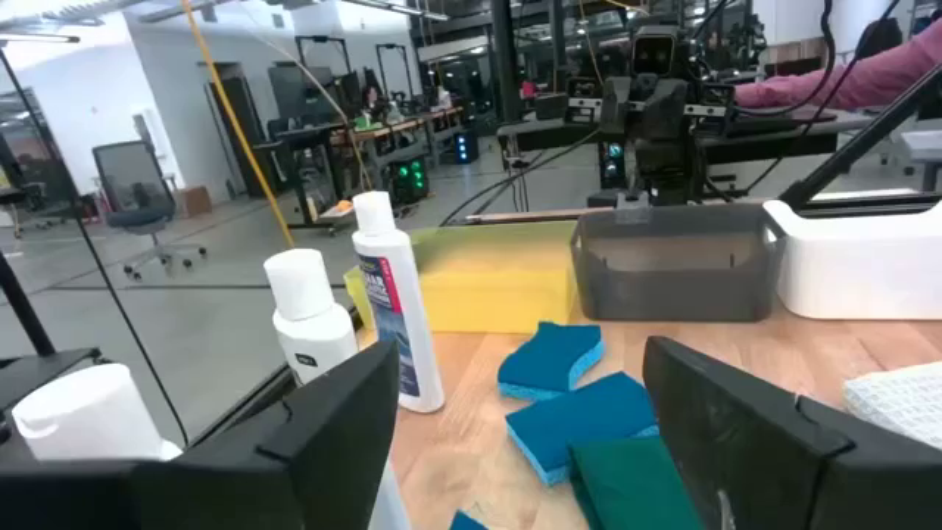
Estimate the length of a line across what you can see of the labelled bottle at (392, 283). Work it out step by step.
Physical size ≈ 18.1 cm
Edge pixels: (369, 191), (425, 411)
Size in pixels = √((425 - 369)² + (411 - 191)²) = 227 px
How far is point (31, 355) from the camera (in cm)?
253.2
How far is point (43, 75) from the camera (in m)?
4.80
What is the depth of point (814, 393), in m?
0.34
